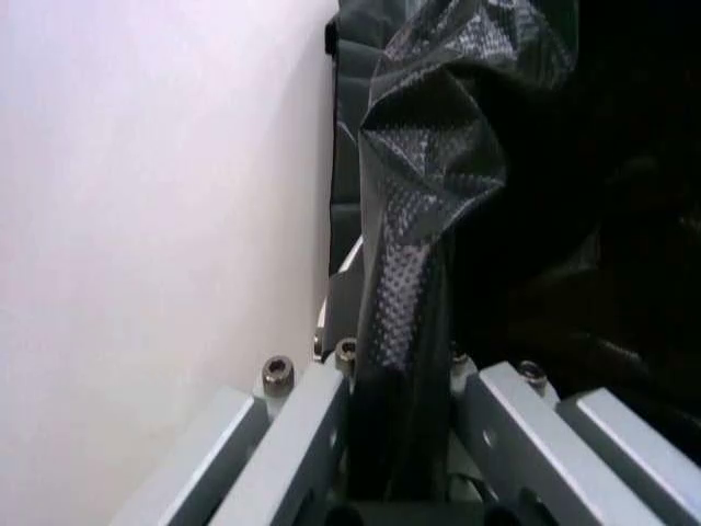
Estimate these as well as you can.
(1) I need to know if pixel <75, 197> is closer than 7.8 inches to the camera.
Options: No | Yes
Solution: No
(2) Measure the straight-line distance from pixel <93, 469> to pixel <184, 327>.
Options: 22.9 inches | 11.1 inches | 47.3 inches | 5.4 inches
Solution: 5.4 inches
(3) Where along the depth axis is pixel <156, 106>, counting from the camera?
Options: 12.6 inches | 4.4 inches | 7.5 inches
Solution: 12.6 inches
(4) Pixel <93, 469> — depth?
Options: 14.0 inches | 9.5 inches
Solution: 14.0 inches
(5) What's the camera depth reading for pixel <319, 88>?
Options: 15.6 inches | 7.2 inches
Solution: 15.6 inches
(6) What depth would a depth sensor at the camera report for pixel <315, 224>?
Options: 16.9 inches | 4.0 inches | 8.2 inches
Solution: 16.9 inches
